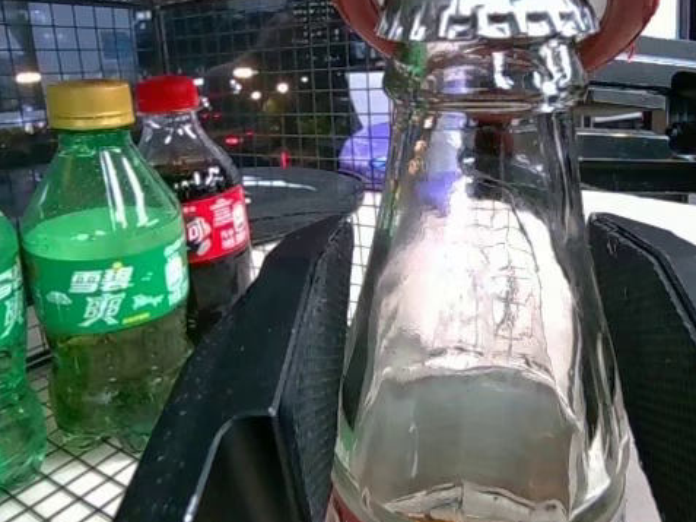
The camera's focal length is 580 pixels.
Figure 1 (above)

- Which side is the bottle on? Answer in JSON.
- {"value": "left"}
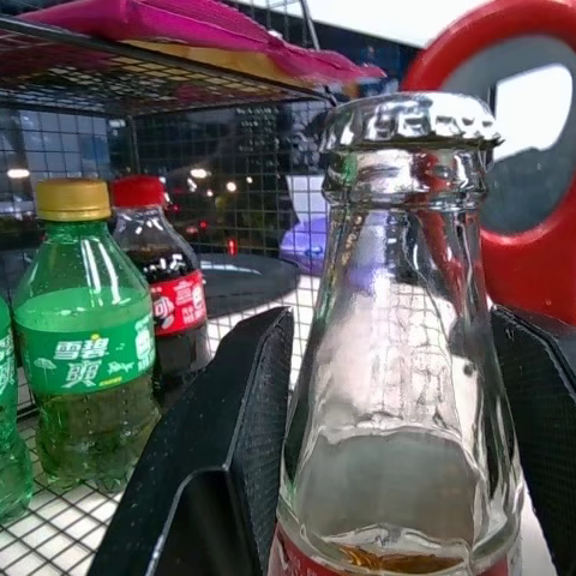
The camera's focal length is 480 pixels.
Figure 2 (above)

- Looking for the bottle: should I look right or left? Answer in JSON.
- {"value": "left"}
